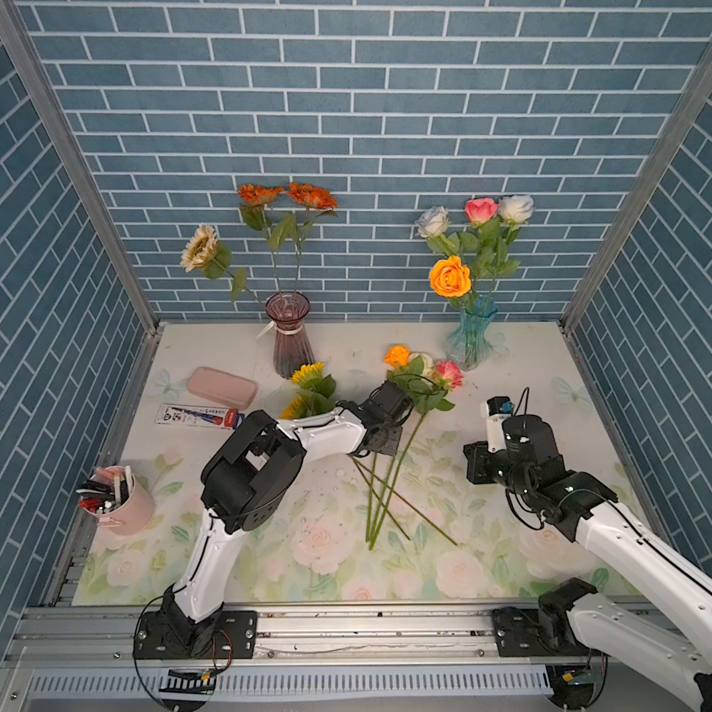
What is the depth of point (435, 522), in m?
0.879
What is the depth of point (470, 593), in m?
0.801
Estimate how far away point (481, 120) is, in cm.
85.5
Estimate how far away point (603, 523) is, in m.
0.535
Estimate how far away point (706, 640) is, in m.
0.431
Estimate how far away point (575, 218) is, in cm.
102.7
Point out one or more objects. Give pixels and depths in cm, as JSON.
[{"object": "orange yellow rose", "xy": [449, 277], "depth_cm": 82.7}, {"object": "beige gerbera flower", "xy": [202, 252], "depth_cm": 76.6}, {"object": "pink rose tall", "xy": [482, 210], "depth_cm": 95.2}, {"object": "blue glass vase", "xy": [468, 345], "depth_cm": 108.3}, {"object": "aluminium base rail", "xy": [323, 659], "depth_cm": 73.4}, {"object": "pink rose small", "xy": [448, 375], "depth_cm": 106.7}]
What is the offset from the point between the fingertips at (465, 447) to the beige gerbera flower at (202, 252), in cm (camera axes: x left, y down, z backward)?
47.9, -35.5, 7.3
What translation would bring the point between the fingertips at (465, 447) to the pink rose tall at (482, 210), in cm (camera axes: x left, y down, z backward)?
-6.7, -49.1, -11.3
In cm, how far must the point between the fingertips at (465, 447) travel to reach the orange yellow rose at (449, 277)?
32.6
